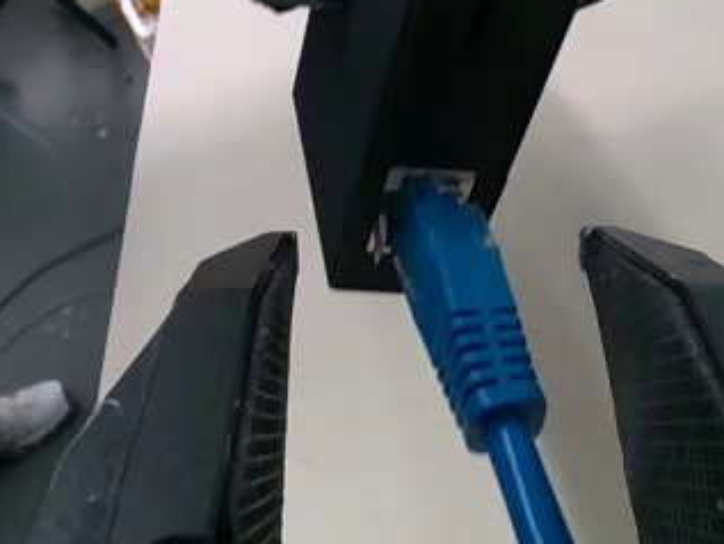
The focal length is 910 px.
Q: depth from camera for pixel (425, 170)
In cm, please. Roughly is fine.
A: Maybe 12 cm.
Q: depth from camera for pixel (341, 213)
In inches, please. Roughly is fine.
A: Its depth is about 5 in.
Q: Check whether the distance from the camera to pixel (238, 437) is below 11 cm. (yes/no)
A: Yes.
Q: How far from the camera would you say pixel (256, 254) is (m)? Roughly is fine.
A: Estimated at 0.09 m.
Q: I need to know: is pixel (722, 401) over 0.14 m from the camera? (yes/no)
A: No.
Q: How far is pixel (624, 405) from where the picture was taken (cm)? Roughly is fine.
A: 9 cm.
